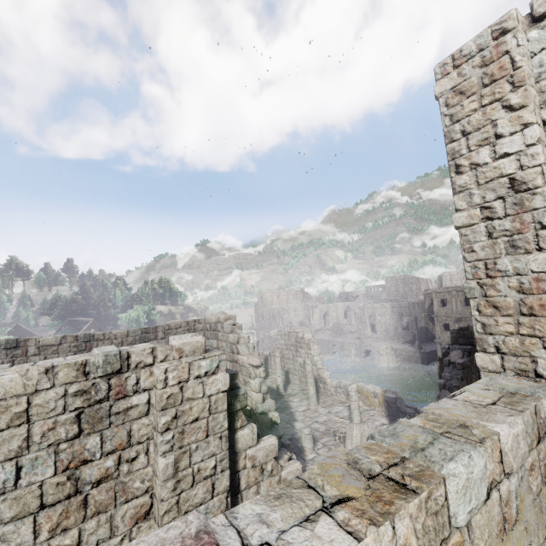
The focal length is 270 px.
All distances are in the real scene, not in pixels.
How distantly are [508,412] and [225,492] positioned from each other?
4819mm

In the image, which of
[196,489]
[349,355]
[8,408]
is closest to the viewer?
[8,408]

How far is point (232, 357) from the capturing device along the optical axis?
41.5ft

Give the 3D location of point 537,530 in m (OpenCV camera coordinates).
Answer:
(2.93, 2.86, 3.03)

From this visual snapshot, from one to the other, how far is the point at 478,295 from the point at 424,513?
13.7 feet

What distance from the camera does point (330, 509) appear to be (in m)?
1.96

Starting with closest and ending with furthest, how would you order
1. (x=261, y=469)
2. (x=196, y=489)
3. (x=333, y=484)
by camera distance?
(x=333, y=484), (x=196, y=489), (x=261, y=469)

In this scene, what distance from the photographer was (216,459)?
5090mm

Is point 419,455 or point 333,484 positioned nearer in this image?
point 333,484

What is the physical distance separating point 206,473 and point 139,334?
33.4ft

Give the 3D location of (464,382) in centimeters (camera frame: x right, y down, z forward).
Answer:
(827, 473, 1178)

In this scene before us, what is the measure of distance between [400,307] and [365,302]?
1882 centimetres

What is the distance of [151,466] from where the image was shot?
472 centimetres

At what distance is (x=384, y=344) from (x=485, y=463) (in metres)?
47.4

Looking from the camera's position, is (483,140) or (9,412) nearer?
(9,412)

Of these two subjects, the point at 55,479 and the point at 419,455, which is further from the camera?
the point at 55,479

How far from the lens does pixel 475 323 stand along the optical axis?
16.5 feet

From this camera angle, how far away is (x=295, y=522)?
1.87 meters

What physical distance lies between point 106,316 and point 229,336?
78726 mm

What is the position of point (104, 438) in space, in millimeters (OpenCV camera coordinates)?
(-2710, 2655, 4391)

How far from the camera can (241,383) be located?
11.9m

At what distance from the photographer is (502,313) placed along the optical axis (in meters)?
4.69

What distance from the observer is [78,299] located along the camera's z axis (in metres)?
68.4
